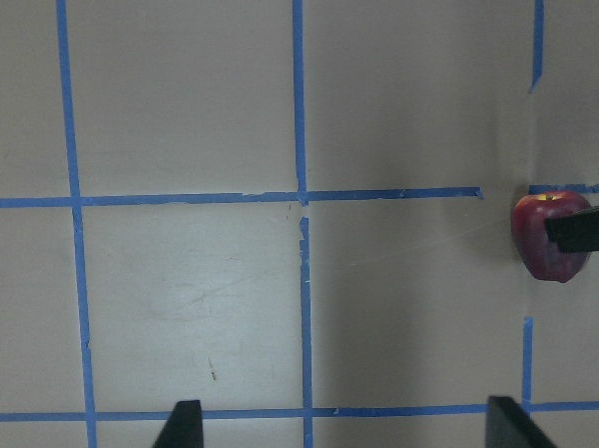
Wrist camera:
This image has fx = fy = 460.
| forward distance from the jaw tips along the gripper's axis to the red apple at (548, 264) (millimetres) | 279 |
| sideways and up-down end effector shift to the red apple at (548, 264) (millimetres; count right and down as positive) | [213, -5] |
